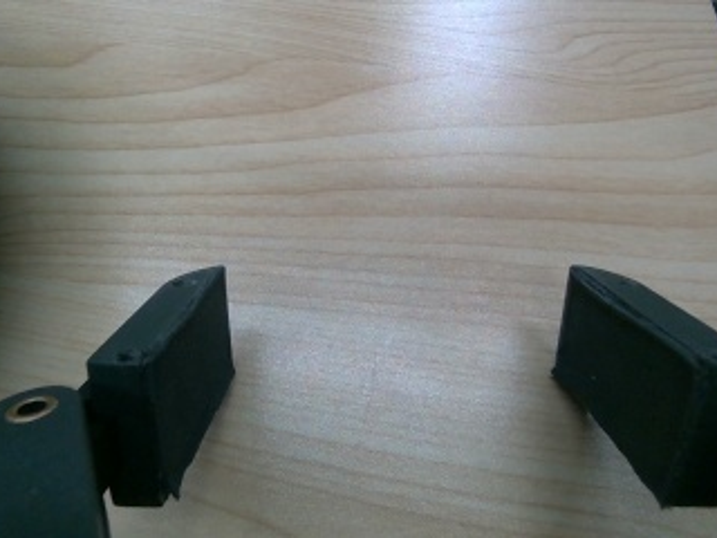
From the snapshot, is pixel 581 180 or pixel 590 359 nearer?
pixel 590 359

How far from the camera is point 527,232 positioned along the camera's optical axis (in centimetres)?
12.2

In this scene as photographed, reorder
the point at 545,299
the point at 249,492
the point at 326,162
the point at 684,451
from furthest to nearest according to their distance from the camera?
the point at 326,162, the point at 545,299, the point at 249,492, the point at 684,451

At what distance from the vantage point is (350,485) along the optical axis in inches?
3.69

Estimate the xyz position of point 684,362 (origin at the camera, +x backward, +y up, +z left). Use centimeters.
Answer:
(-6.2, -1.2, -4.2)

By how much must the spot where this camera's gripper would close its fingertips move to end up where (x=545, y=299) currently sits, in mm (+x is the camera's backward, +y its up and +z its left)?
(-1, -1, -35)

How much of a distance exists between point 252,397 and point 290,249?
0.04 m

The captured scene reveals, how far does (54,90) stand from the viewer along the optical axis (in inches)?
5.82

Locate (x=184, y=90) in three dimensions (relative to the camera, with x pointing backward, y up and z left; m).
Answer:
(-0.147, 0.054, 0.053)

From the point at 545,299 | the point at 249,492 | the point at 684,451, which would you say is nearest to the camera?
the point at 684,451

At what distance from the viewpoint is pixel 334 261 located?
0.12 meters

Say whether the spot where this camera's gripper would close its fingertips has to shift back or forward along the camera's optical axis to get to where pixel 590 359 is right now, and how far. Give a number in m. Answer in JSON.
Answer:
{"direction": "back", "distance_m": 0.032}

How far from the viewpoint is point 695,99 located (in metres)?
0.14

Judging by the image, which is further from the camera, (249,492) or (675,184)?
(675,184)

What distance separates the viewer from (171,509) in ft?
0.30

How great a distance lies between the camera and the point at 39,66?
0.15m

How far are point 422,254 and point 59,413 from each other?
82 millimetres

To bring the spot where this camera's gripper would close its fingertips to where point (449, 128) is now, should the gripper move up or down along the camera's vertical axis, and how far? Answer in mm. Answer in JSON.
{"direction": "up", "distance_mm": 46}

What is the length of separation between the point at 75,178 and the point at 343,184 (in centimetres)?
7.3

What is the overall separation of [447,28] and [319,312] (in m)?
0.11

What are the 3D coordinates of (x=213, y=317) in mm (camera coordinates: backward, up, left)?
(-82, -8, 24)

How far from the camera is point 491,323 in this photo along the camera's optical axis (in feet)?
0.36

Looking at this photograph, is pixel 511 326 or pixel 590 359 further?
pixel 511 326

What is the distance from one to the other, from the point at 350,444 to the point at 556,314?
2.16 inches

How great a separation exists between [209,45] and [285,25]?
26 millimetres

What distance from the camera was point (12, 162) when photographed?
13.4 centimetres

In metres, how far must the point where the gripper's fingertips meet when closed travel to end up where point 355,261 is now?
0.01
